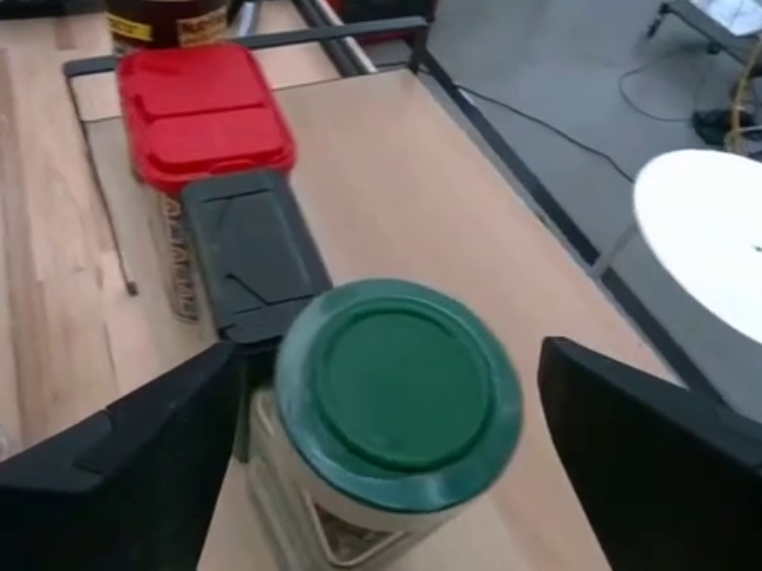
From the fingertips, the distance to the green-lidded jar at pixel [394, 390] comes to 1.5 cm.
